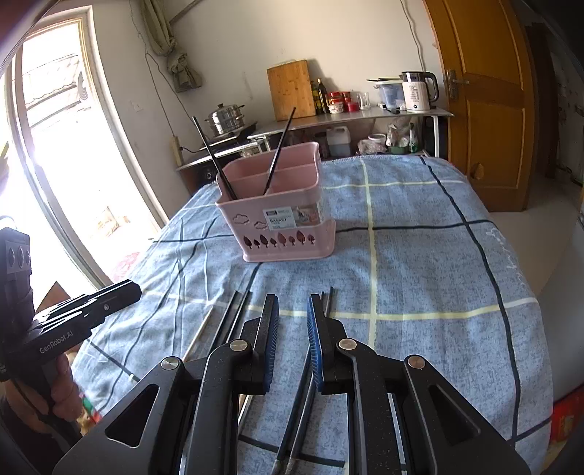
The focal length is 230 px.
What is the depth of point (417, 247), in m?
0.274
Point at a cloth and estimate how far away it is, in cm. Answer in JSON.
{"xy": [424, 276], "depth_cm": 23.5}
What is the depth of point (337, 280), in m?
0.277
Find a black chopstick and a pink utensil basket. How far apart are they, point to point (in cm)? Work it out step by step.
Black chopstick: pixel (276, 155), depth ≈ 28.4 cm
Pink utensil basket: pixel (287, 223), depth ≈ 29.7 cm
Difference across the image ≈ 9.2 cm
Depth difference = 29.7 − 28.4 = 1.3 cm
Straight-line distance = √(difference across the image² + depth difference²) = √(9.2² + 1.3²) = 9.3 cm
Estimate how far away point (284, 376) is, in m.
0.200
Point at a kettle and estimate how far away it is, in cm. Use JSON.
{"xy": [414, 84], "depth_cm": 79.5}
